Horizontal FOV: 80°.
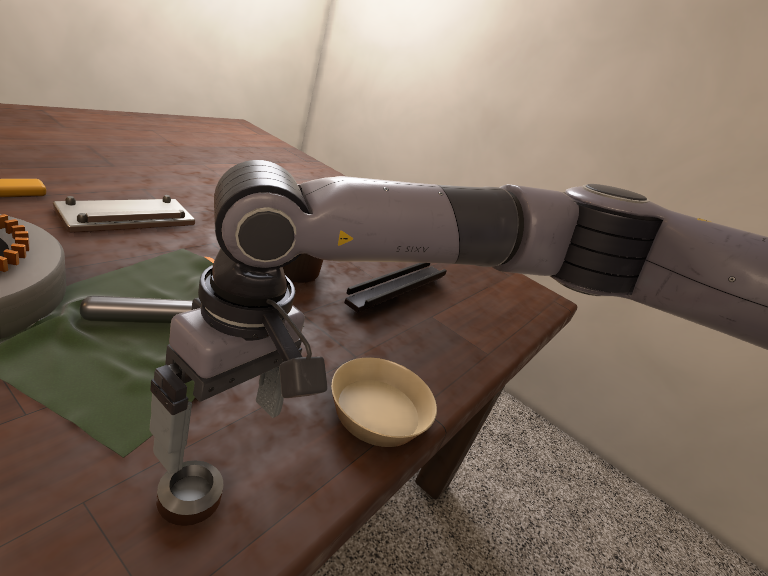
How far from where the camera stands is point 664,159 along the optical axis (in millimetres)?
1495

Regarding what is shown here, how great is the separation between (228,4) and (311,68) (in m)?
0.526

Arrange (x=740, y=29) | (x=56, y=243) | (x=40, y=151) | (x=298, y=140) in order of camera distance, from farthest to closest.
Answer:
(x=298, y=140), (x=740, y=29), (x=40, y=151), (x=56, y=243)

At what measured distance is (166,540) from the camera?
41.6cm

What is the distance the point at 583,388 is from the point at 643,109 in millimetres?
1043

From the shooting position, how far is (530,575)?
4.336 feet

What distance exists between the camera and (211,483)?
18.20 inches

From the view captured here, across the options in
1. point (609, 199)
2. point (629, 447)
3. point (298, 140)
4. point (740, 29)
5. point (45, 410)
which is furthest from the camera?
point (298, 140)

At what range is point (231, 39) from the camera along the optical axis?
1862 millimetres

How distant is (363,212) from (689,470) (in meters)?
1.899

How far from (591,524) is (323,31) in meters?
2.343

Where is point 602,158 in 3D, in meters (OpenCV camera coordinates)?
(0.766, -0.454, 1.603)

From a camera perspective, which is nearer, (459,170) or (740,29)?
(740,29)

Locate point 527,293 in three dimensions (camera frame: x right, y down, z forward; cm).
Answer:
(35.6, 1.4, 113.5)

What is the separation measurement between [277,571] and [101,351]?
354 mm

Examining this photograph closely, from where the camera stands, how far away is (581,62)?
1575mm

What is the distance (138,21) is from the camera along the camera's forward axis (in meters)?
1.579

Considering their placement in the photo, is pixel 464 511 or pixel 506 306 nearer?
pixel 506 306

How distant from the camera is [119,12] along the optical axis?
59.99 inches

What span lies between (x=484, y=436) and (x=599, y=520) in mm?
461

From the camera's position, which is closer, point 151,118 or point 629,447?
point 151,118

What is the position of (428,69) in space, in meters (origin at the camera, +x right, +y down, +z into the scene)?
(0.187, -0.916, 1.919)

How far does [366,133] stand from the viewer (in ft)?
7.162
